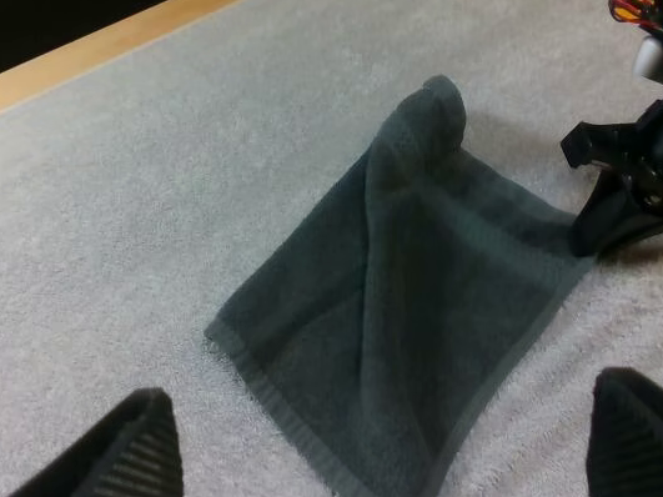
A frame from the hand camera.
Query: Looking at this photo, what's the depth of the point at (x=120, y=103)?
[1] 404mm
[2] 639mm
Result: 2
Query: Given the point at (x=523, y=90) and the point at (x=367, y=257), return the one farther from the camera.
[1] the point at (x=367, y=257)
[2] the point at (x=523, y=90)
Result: 2
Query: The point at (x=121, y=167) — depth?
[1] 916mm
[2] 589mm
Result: 2
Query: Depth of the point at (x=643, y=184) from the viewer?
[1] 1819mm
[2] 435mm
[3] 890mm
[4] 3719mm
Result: 2
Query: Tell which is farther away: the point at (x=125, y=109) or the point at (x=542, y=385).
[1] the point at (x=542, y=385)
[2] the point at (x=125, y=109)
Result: 2
